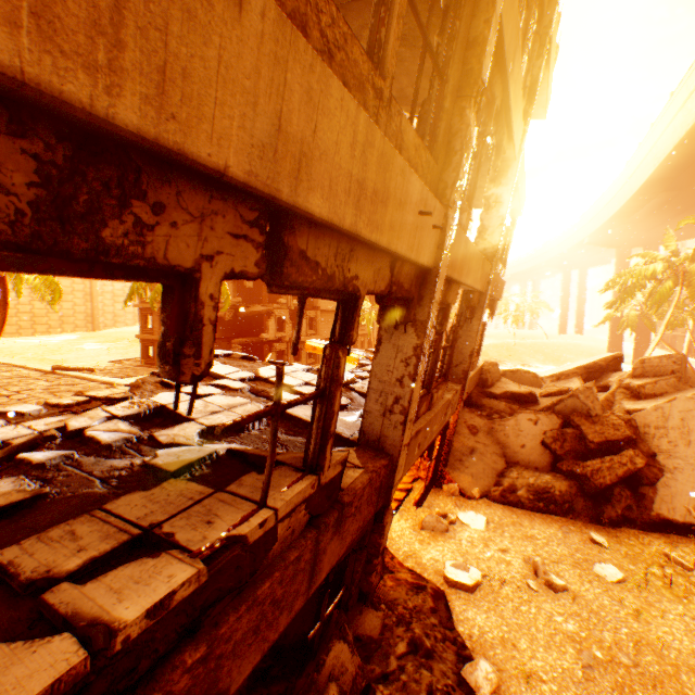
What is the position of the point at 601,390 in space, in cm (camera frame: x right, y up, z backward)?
(1130, -191, -1549)

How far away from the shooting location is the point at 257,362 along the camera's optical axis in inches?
313

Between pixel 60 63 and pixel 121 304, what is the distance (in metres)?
83.8

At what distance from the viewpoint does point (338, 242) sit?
7.46ft

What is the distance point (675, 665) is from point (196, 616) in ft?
21.1

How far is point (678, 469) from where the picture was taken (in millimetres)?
8078

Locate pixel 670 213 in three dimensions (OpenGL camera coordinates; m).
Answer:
(32.66, 13.56, -35.12)

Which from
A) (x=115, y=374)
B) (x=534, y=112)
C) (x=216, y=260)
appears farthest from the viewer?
(x=115, y=374)

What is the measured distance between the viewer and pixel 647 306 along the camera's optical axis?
23828mm

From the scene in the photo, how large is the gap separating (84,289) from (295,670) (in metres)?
79.1

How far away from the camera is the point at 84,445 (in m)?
3.61

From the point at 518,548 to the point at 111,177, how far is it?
8457 millimetres

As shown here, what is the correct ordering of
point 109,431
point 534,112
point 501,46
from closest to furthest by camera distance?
point 109,431 → point 501,46 → point 534,112

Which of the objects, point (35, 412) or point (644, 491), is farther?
point (644, 491)

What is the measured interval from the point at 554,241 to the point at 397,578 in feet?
228

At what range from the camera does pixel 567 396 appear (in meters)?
9.70

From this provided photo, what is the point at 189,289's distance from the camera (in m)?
1.42

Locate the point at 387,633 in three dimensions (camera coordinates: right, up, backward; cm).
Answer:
(52, -376, -457)

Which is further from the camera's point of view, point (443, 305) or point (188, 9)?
point (443, 305)

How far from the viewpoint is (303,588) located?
2.85m

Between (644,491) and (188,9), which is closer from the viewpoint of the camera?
(188,9)

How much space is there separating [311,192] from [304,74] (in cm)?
48

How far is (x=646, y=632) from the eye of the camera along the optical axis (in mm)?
5066
